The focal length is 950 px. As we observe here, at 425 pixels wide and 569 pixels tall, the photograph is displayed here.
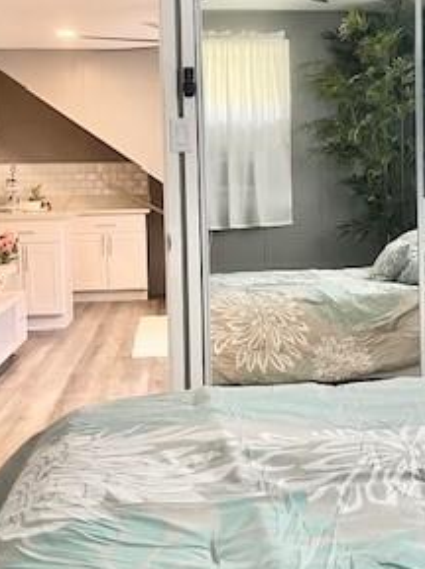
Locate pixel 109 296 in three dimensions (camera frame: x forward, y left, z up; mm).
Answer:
(9396, 994, -110)

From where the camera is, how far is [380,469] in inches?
59.4

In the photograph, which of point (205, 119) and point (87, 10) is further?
point (87, 10)

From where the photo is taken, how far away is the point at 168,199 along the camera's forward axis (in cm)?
336

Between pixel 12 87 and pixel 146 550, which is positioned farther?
pixel 12 87

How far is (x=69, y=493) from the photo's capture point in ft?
4.75

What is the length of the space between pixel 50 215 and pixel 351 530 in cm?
772

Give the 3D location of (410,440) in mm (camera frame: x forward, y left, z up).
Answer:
(1680, -353, -277)

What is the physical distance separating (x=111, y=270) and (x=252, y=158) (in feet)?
19.1

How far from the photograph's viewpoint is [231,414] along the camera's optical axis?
6.21 ft

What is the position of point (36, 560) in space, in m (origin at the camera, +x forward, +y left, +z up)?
(1.20, 0.21, -0.34)

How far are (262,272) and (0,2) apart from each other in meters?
4.29

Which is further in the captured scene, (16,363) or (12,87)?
(12,87)

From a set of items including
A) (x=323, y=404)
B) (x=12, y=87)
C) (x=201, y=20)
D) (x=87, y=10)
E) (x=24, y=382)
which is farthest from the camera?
(x=12, y=87)

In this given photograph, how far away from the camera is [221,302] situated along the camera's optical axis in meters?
3.49

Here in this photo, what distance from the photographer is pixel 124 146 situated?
921 cm

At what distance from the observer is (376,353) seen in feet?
12.0

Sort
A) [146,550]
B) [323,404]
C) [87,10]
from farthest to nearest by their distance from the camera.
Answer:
[87,10] > [323,404] > [146,550]

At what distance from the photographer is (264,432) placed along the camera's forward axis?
69.3 inches

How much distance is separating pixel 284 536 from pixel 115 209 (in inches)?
332

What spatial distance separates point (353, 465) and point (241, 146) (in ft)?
6.93

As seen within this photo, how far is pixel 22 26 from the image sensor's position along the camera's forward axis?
7946mm

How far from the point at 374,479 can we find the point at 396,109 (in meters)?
2.35
